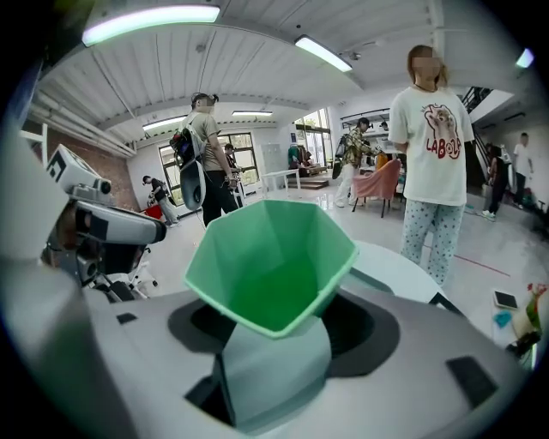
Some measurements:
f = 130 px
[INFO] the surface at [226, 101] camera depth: 2.26 meters
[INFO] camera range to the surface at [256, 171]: 4.96 meters
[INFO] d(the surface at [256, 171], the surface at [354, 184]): 3.95 meters
